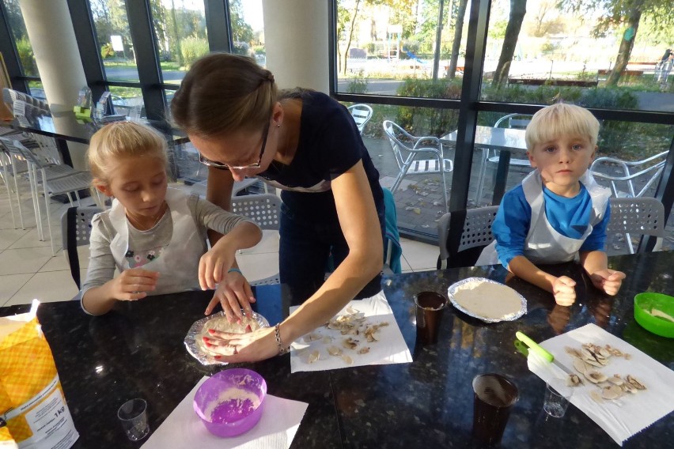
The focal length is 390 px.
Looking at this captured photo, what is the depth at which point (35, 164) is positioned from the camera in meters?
2.82

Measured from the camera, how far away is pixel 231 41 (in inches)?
143

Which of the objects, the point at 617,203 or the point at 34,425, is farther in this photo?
the point at 617,203

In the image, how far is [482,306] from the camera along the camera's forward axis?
101 centimetres

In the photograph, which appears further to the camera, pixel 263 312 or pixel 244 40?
pixel 244 40

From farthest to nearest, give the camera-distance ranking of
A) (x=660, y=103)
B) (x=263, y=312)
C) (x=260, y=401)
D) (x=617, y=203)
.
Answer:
(x=660, y=103), (x=617, y=203), (x=263, y=312), (x=260, y=401)

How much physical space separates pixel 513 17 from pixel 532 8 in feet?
0.35

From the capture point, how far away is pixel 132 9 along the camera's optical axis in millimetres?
3775

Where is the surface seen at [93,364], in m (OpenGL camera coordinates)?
(-0.53, -0.30, -0.85)

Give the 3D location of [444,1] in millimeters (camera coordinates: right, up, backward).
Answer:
(694, 1431, -2494)

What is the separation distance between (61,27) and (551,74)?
461cm

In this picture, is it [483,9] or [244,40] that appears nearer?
[483,9]

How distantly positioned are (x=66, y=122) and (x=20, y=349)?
3.71m

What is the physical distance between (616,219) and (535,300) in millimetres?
864

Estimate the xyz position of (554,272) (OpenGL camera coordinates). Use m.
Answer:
(0.67, -0.15, -1.20)

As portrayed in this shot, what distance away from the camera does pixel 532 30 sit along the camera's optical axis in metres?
2.30

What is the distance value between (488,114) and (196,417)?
2499mm

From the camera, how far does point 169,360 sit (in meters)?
0.85

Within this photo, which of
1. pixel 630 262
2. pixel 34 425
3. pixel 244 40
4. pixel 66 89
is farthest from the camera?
pixel 66 89

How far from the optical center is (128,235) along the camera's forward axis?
4.04 ft

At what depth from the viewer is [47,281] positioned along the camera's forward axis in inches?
103

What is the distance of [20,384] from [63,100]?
4693mm

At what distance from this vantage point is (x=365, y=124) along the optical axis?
10.2ft
